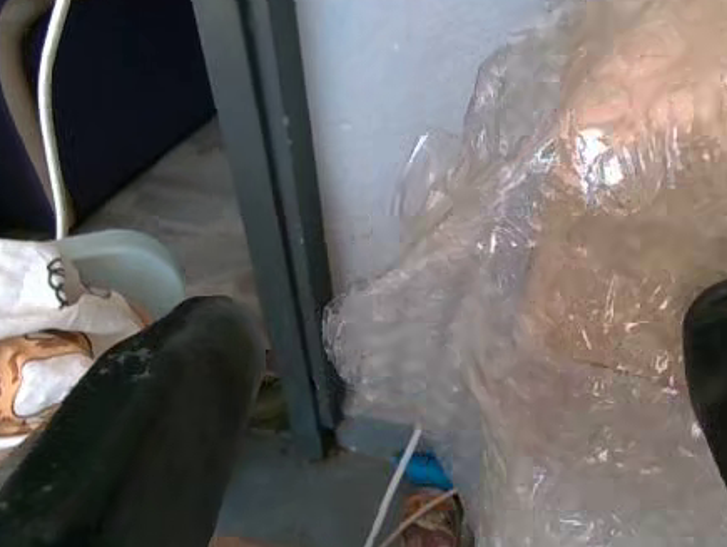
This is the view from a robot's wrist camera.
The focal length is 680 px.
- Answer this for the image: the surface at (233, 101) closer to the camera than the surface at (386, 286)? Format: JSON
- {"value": false}
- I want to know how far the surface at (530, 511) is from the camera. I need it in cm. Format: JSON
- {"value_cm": 13.4}
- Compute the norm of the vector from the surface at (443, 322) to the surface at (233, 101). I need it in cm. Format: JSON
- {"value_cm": 64.1}
